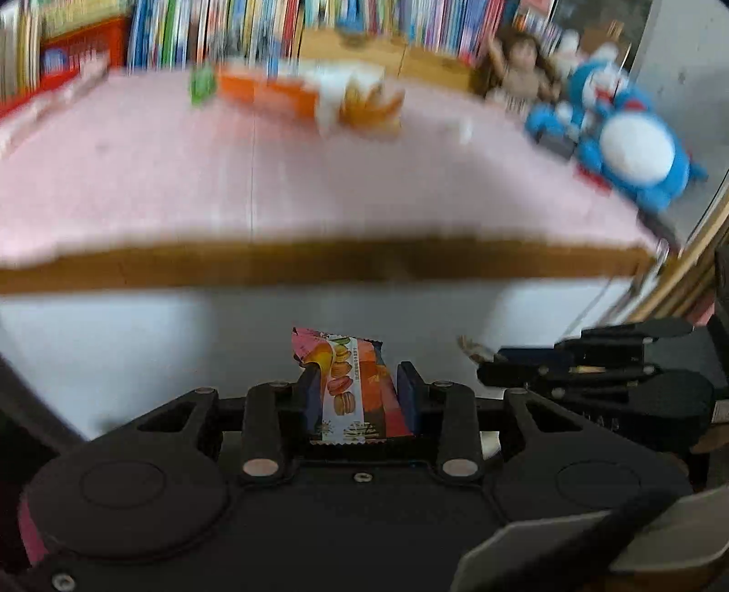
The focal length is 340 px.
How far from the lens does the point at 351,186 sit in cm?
24.3

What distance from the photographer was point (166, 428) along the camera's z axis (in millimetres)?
75

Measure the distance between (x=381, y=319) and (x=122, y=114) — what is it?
39.4cm

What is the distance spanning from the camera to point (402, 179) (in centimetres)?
26.6

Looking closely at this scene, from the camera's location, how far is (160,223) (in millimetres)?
176

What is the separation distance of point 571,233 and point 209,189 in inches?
12.26

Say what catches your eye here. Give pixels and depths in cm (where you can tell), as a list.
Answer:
- pink-covered table (319, 191): 22.9 cm
- macaron snack wrapper (353, 387)

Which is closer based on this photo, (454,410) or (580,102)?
(454,410)

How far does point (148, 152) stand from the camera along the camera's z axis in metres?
0.23

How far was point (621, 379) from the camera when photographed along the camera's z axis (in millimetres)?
125

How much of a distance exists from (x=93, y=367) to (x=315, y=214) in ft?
1.11

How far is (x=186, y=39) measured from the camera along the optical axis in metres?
0.51

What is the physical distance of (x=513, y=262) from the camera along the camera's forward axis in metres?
0.29

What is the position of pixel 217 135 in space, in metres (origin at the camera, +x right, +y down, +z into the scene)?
(-0.134, -0.141, 0.271)

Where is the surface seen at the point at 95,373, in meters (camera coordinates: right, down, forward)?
(-0.330, 0.105, 0.317)

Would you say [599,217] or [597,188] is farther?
[597,188]

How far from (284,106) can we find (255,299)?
0.19 metres

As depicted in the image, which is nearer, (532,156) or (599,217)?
(599,217)
